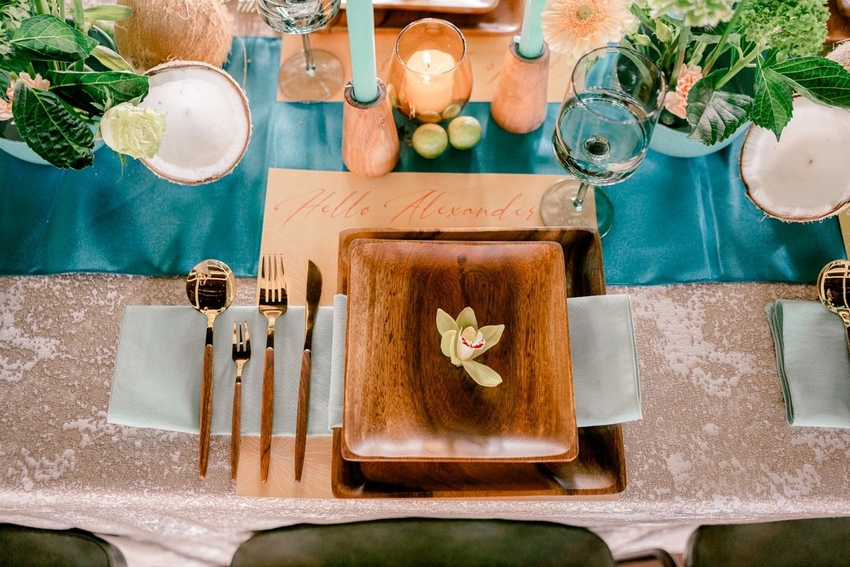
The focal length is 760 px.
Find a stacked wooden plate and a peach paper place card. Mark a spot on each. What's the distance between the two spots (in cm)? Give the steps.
Stacked wooden plate: at (438, 397), depth ≈ 63.9 cm
Peach paper place card: at (385, 205), depth ≈ 78.9 cm
Offset across the image ≈ 18.5 cm
Depth offset = 78.9 - 63.9 = 15.0 cm
Straight-line distance = √(offset across the image² + depth offset²) = √(18.5² + 15.0²) = 23.8 cm
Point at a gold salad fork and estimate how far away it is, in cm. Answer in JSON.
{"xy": [270, 312], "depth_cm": 72.3}
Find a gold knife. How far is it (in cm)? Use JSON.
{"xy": [307, 365], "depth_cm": 69.9}
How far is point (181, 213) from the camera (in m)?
0.788
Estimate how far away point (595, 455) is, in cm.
67.1
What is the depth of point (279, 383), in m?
0.704
